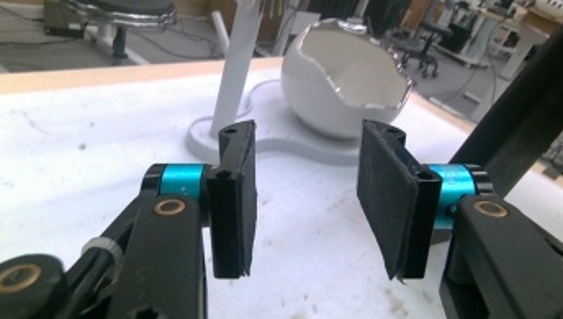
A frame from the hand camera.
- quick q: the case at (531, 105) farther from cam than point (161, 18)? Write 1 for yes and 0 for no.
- 0
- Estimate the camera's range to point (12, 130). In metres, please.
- 0.262 metres.
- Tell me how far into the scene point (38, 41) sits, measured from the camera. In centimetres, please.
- 153.7 centimetres.
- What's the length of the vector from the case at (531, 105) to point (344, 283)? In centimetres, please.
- 17.1 centimetres.
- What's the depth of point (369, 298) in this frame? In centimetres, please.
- 24.0 centimetres.
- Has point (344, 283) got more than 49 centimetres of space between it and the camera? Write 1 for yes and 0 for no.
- 0
